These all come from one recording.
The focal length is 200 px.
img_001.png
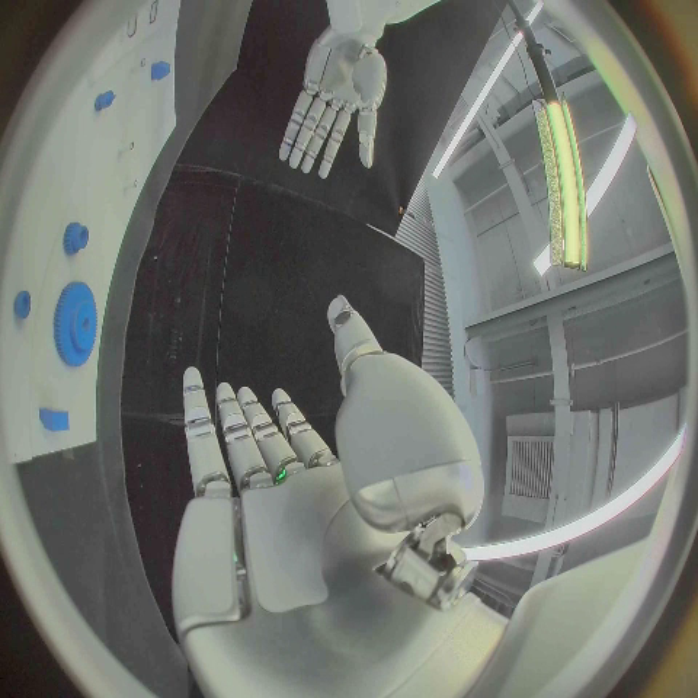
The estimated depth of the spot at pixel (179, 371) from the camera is twenty-two inches.
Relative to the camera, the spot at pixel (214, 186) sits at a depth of twenty-four inches.
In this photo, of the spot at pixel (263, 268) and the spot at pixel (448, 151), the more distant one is the spot at pixel (448, 151).
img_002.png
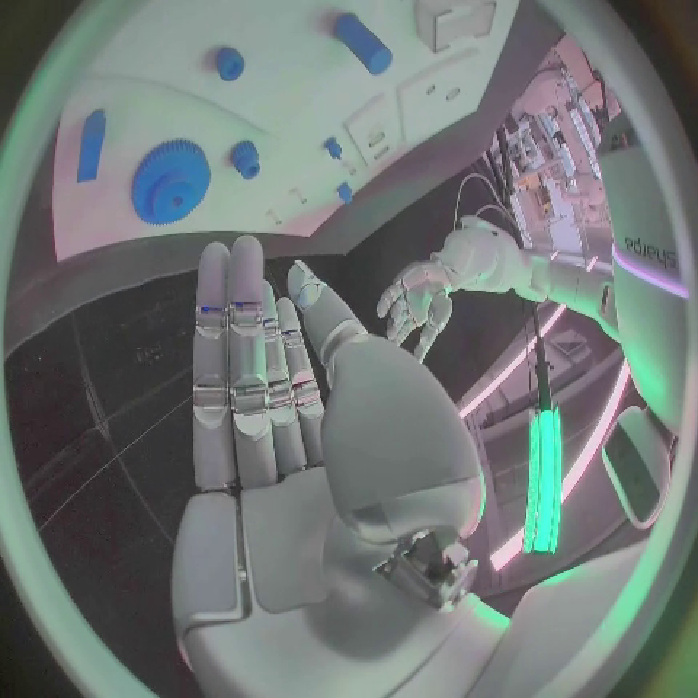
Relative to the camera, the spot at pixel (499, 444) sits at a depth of eighty-three inches.
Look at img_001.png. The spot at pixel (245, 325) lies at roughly twenty-seven inches from the camera.
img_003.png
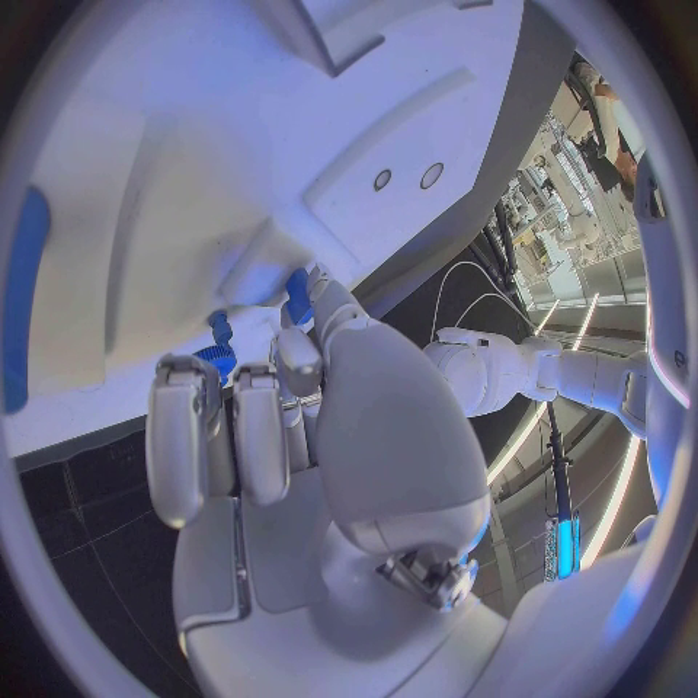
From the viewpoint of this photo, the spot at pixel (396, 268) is eleven inches away.
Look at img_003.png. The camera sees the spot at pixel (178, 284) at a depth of three inches.
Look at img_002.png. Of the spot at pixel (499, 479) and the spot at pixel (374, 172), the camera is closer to the spot at pixel (374, 172).
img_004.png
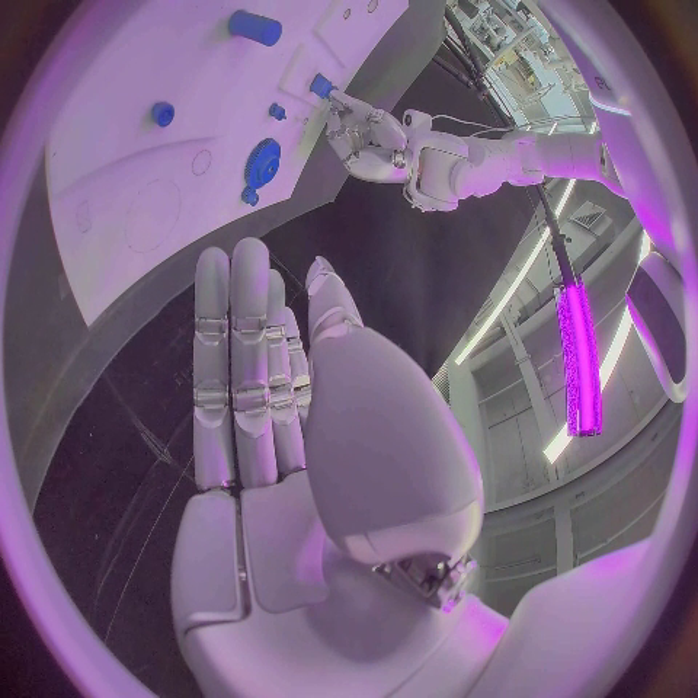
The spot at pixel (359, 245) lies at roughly forty inches from the camera.
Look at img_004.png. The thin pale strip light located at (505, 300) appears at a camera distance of seventy-two inches.
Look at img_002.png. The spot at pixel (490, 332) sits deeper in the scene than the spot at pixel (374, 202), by twenty-six inches.
